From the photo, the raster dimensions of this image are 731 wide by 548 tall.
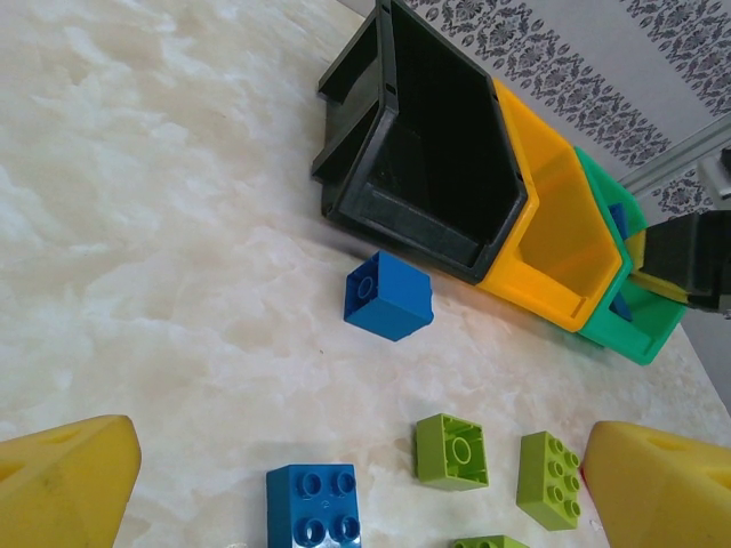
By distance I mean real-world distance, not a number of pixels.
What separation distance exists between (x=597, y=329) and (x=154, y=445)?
342 millimetres

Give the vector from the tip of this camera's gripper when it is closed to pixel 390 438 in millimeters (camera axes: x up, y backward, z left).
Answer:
(-50, -139, -16)

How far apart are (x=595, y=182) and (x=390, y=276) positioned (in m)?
0.282

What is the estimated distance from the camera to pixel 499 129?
32.6cm

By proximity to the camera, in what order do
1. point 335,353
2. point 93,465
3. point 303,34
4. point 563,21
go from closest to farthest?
1. point 93,465
2. point 335,353
3. point 303,34
4. point 563,21

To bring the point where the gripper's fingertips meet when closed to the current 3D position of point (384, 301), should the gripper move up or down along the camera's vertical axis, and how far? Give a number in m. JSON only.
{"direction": "up", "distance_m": 0.022}

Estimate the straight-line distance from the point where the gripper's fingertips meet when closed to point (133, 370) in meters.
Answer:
0.118

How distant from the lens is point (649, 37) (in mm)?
552

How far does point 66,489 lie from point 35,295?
11.9cm

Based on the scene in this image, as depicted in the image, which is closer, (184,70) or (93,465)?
(93,465)

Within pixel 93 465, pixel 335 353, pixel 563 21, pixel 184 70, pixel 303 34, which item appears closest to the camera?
pixel 93 465

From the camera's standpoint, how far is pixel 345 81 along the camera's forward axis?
32.3cm

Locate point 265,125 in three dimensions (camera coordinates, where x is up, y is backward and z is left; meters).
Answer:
(0.099, -0.289, 0.060)

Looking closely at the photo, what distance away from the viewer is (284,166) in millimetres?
282

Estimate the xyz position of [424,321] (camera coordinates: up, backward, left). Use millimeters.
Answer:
(-24, -251, -37)

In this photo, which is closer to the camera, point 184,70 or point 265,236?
point 265,236

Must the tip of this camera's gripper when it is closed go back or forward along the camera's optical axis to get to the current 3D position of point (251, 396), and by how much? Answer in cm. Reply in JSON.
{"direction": "forward", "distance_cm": 10.4}

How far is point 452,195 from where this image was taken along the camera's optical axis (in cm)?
34.4

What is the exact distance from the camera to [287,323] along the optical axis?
22.8cm

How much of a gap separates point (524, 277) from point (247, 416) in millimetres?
215

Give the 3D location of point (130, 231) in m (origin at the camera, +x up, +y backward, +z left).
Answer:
(0.021, -0.199, 0.101)

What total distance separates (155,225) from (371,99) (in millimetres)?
133

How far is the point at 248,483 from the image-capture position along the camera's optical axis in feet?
0.590

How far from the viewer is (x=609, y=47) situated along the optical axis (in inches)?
21.90

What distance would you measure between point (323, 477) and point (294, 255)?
120 mm

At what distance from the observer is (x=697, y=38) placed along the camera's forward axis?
567mm
